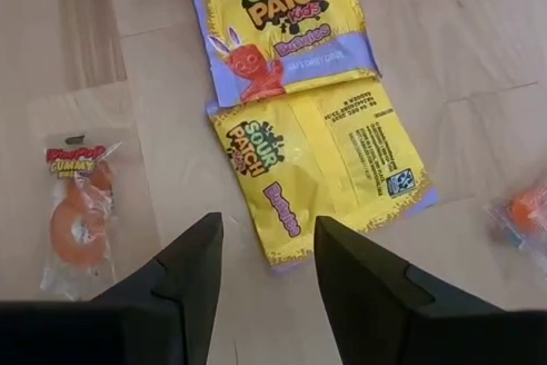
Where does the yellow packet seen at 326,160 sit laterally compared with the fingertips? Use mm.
right by 27

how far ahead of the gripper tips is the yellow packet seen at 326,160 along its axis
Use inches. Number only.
1.9

